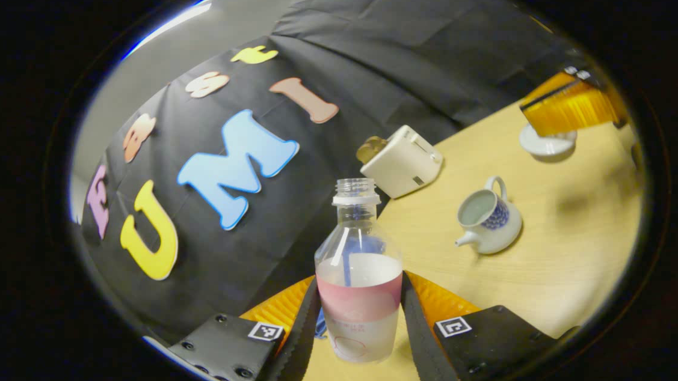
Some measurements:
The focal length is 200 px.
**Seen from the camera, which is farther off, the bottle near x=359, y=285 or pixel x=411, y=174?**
pixel x=411, y=174

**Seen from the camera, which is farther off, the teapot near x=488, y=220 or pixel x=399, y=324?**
pixel x=399, y=324

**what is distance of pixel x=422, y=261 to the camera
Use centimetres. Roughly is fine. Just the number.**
31

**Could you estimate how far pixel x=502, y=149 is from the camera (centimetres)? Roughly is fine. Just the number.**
30

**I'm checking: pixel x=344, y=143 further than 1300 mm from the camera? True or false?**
False.

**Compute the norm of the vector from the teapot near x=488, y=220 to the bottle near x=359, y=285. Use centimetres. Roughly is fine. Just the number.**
17

